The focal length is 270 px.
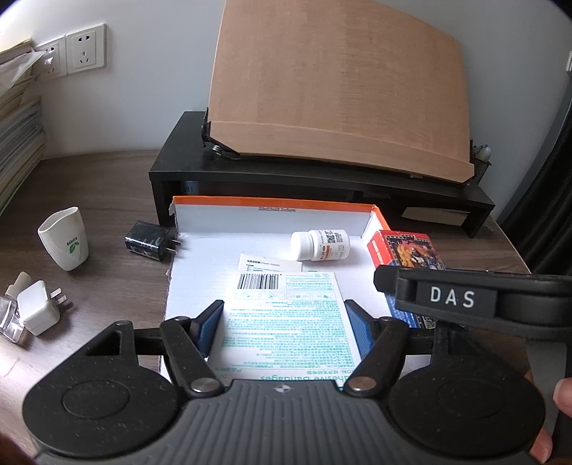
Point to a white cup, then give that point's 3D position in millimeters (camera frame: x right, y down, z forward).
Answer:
[66,237], at (-213, -7, 196)

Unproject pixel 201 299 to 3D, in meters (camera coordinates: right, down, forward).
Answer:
(-0.075, 0.050, 0.228)

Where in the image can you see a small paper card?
(268, 265)

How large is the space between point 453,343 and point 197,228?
26.0 centimetres

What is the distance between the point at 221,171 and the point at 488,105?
590 millimetres

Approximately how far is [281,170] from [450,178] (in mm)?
242

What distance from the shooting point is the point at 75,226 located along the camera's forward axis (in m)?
0.205

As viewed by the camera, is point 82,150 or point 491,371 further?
point 82,150

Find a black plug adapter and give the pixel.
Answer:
(150,241)

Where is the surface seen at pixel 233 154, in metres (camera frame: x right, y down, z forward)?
(-0.054, -0.093, 0.263)

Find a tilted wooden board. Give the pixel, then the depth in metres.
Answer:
[336,89], 0.275 metres

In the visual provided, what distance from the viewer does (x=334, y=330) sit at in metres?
0.122

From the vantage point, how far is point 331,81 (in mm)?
272

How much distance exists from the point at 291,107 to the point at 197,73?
0.196 metres

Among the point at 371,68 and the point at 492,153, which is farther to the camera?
the point at 492,153

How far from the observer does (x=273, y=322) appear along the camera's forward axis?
0.127 metres

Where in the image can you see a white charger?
[39, 311]

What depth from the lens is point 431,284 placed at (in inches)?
3.56

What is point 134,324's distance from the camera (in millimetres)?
199

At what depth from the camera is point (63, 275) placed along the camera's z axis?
0.213 meters

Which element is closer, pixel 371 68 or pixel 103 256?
pixel 103 256

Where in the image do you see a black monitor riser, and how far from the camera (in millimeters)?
[322,178], 265 millimeters

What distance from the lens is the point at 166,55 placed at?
0.308 m
